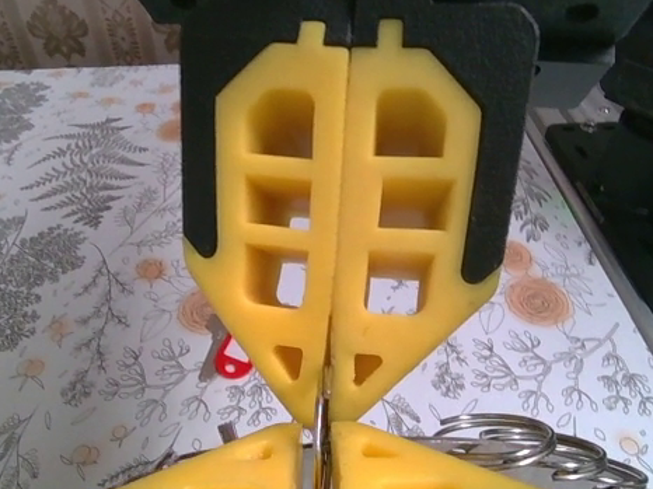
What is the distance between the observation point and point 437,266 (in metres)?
0.085

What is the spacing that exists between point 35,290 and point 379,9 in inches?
13.33

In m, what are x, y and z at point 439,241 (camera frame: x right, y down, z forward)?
(0.017, 0.000, 0.084)

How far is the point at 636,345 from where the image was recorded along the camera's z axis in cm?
31.7

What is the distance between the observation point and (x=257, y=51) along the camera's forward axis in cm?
8.2

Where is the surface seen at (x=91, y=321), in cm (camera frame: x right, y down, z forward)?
(-14.4, 4.7, 32.8)

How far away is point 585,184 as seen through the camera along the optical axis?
0.416 metres

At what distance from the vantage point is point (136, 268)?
0.362 metres

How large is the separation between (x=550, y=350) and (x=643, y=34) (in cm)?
19.0

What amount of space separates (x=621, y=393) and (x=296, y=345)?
0.269 metres

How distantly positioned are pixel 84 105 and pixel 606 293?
47.7 cm

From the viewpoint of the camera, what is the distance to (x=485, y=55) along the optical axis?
78 millimetres

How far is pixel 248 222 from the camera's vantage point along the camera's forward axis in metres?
0.089

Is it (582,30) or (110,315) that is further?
(110,315)

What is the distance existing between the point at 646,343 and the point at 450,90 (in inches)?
11.90

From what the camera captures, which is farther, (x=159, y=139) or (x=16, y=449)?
(x=159, y=139)

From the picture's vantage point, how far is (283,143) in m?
0.095

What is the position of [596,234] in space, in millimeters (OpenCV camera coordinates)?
(189, -7, 387)

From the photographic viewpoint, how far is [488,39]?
0.255 ft

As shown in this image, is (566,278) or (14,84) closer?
(566,278)

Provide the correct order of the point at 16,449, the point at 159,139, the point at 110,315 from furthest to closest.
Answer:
1. the point at 159,139
2. the point at 110,315
3. the point at 16,449

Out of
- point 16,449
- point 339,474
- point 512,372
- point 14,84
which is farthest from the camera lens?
point 14,84

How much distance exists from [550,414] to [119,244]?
0.954 ft
